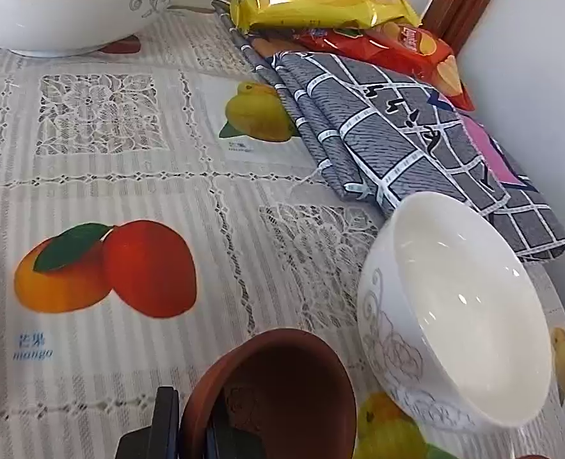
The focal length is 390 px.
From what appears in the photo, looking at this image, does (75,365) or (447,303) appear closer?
(75,365)

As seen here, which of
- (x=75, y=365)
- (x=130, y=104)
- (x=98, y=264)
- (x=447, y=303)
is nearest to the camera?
(x=75, y=365)

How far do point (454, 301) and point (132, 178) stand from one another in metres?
0.192

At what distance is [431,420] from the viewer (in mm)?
145

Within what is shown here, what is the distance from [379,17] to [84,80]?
0.275 m

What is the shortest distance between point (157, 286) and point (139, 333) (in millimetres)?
24

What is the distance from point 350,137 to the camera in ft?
0.799

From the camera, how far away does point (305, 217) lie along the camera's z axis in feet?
0.763

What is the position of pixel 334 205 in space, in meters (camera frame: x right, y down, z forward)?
(0.034, -0.016, 0.251)

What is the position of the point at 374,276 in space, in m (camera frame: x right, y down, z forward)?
(0.039, 0.019, 0.165)

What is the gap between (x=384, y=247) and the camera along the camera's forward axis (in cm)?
16.2

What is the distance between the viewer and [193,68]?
0.997 ft

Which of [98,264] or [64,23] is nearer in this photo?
[98,264]

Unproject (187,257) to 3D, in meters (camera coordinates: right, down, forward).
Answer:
(-0.045, 0.013, 0.184)

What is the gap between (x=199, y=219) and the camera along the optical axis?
202 mm

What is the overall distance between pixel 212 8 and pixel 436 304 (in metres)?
0.407

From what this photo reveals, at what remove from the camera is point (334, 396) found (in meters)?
0.130

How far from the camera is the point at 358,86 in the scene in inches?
11.76

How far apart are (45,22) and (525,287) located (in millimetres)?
339

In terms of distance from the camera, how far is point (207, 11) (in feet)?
1.344

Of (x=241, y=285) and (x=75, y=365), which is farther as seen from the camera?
(x=241, y=285)

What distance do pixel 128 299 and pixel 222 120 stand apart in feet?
0.500

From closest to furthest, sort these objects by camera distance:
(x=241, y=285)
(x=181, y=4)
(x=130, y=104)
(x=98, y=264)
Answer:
(x=98, y=264), (x=241, y=285), (x=130, y=104), (x=181, y=4)
